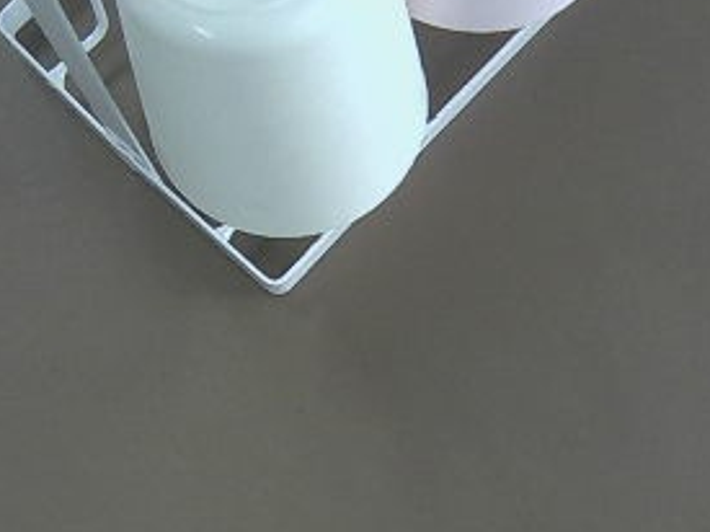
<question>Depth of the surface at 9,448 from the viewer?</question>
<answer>It's 39.7 centimetres away.</answer>
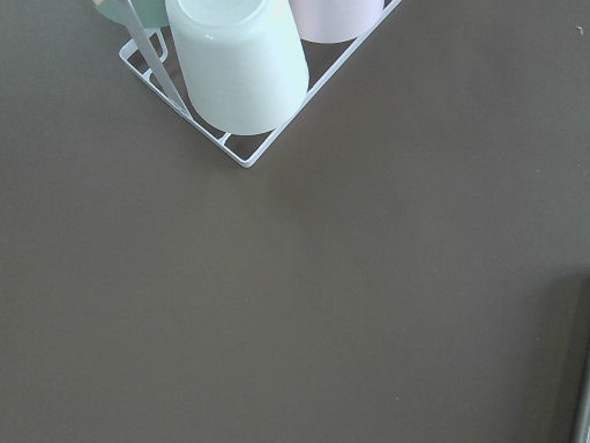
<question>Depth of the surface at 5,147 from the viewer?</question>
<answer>It's 41.8 centimetres away.</answer>
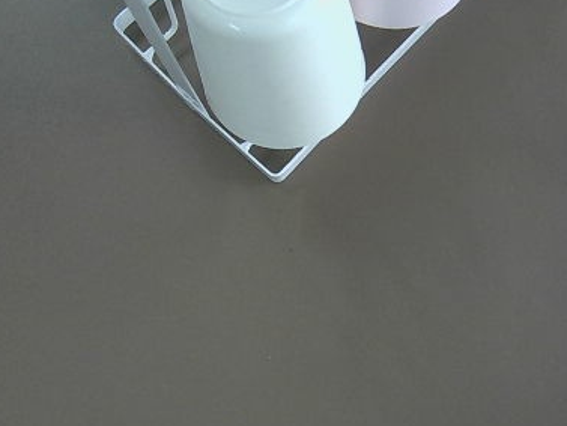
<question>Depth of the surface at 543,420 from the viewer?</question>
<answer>It's 37.1 centimetres away.</answer>
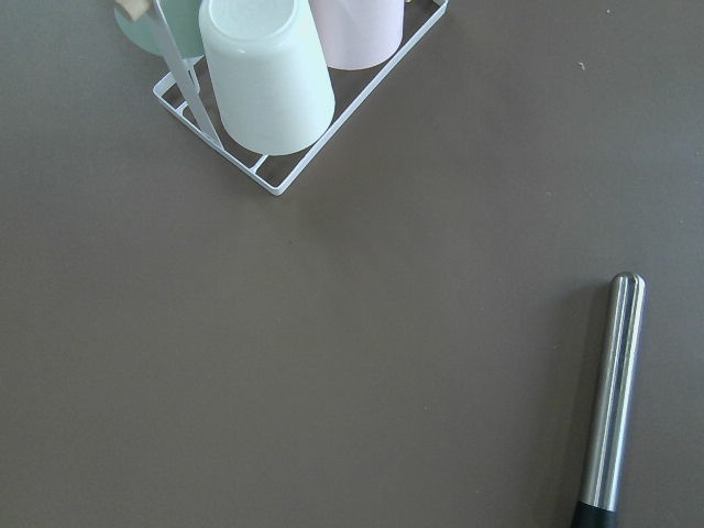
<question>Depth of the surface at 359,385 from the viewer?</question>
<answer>It's 38.5 centimetres away.</answer>
